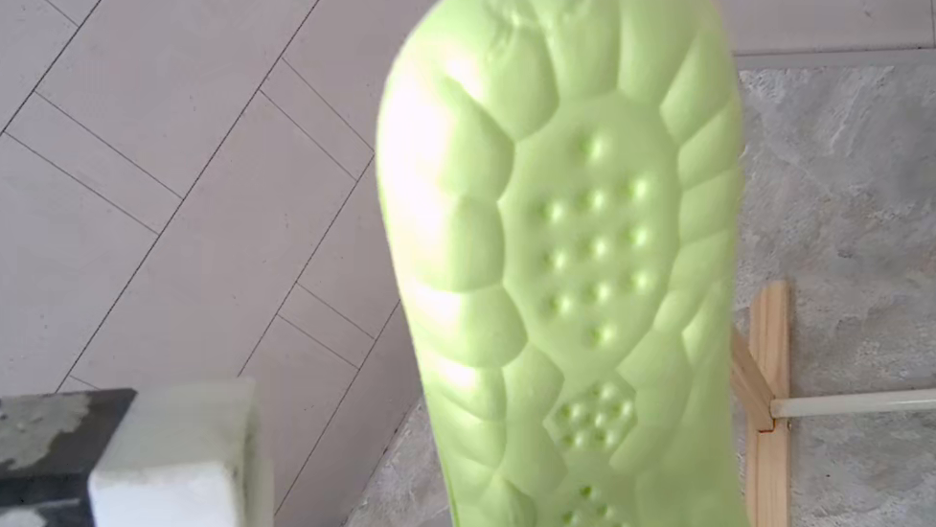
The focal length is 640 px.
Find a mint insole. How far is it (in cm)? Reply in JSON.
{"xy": [560, 112], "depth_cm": 9.8}
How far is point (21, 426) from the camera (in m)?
0.12
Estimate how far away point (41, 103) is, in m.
0.52
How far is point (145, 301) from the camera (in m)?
0.60
